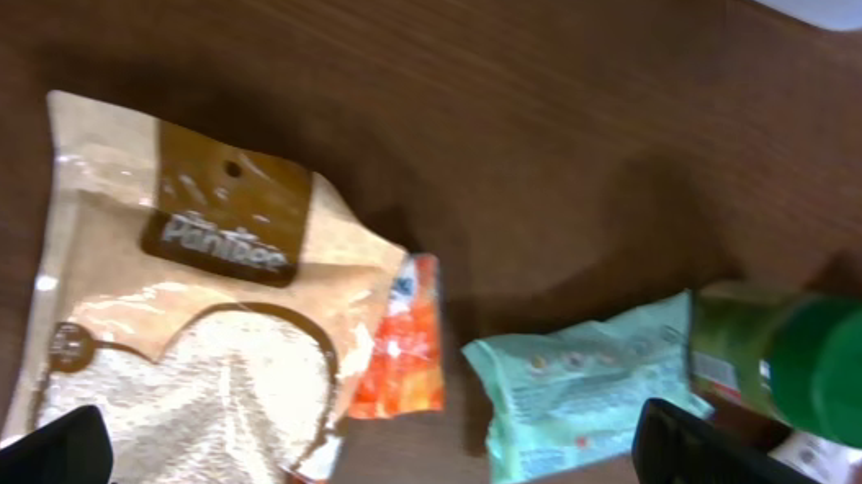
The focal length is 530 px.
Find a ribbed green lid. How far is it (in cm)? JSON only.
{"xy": [835, 352], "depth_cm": 23.1}
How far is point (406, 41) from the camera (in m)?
0.273
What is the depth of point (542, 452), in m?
0.263
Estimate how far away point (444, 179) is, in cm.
28.0
